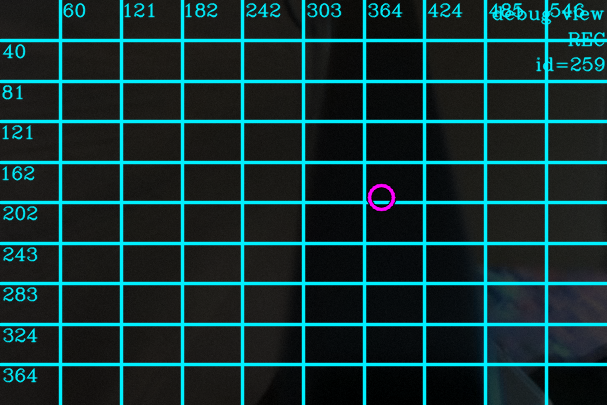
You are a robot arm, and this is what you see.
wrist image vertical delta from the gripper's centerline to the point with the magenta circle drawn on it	up 4.0 centimetres
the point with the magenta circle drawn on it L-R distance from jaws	right 0.1 centimetres
